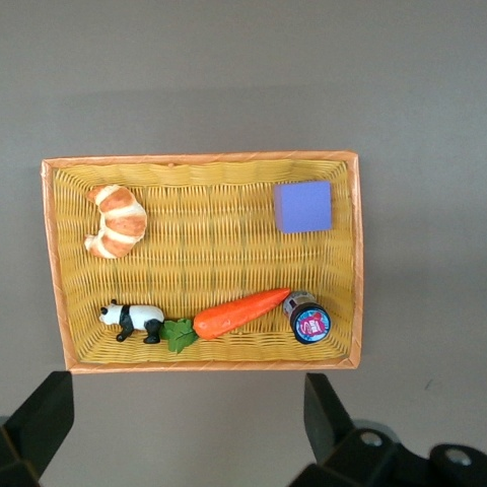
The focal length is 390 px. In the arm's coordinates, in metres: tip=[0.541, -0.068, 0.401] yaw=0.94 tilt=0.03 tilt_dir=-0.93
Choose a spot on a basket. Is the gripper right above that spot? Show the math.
Basket: at (213, 249)
Going straight down, the gripper lands at: (208, 259)
Error right in the picture ≈ 0.007 m
Error up in the picture ≈ 0.015 m
Picture right, in the arm's axes = (cos(yaw), sin(yaw)) = (cos(0.94), sin(0.94)) = (0.590, 0.808)
Picture up, in the arm's axes = (-sin(yaw), cos(yaw)) = (-0.808, 0.590)
Move = error right × picture right + error up × picture up = 0.007 × (0.590, 0.808) + 0.015 × (-0.808, 0.590) = (-0.008, 0.015) m
New position = tip + move = (0.541, -0.068) + (-0.008, 0.015) = (0.533, -0.053) m
Length of the move = √((-0.008)² + 0.015²) = 0.017 m
Lined up (within 0.02 m)? 0.017 < 0.02, so yes
